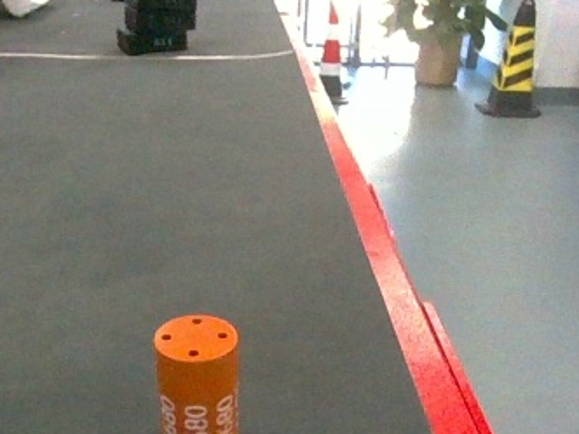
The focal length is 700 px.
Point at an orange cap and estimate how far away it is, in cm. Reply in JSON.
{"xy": [197, 344], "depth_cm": 36.4}
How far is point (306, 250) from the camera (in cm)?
65.1
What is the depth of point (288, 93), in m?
1.155
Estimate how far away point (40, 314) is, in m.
0.542
